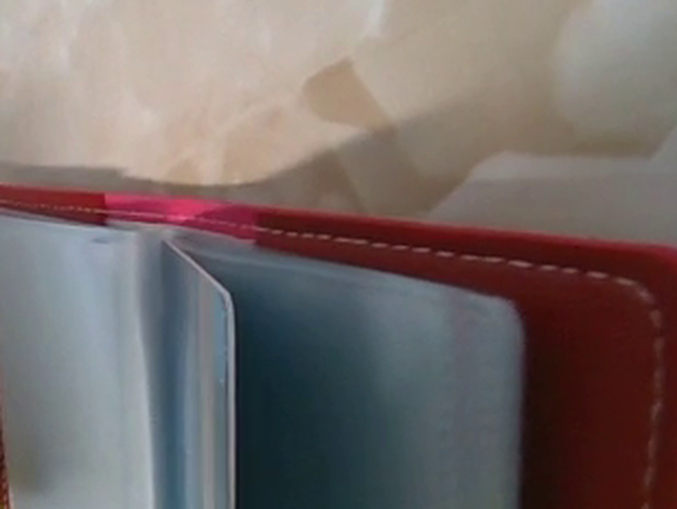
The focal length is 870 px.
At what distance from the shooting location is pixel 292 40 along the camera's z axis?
112mm

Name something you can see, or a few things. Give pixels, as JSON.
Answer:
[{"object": "thin pale sheet", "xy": [202, 420]}]

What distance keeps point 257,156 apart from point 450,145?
0.033 meters

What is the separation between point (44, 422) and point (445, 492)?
100 mm

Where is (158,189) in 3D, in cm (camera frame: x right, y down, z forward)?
(-2.9, -1.0, 13.9)

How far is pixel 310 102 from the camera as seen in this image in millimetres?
111

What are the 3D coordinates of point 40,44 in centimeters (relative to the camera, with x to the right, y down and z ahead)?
(-5.8, -4.1, 16.6)

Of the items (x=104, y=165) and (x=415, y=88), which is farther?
(x=104, y=165)

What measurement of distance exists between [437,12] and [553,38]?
0.049 feet

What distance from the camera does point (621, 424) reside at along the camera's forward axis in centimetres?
7.9

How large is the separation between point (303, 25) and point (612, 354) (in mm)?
57

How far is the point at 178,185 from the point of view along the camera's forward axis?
135 millimetres

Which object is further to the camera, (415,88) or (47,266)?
(47,266)

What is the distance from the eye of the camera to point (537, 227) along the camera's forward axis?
3.48 inches

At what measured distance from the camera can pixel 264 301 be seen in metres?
0.106

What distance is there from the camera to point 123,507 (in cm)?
14.0

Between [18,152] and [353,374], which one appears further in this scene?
[18,152]

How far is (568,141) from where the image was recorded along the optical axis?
0.085 meters
